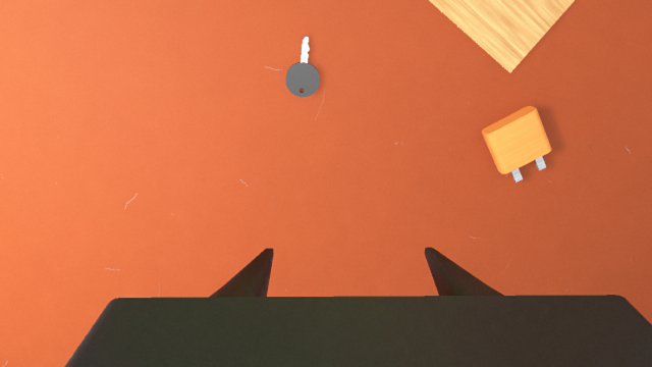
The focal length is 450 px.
Along where the gripper points, the separation between its tips and the key is 22 centimeters.
The horizontal and vertical correction to target the surface at (0, 65) is 26 centimeters to the left and 4 centimeters up.
Relative to the gripper's fingertips, the surface at (364, 38) is positioned 2 centimeters to the right, 6 centimeters up and 23 centimeters forward.
Measured in the wrist cam image, the key's vertical distance from the end effector's aim line is 3 centimeters up.
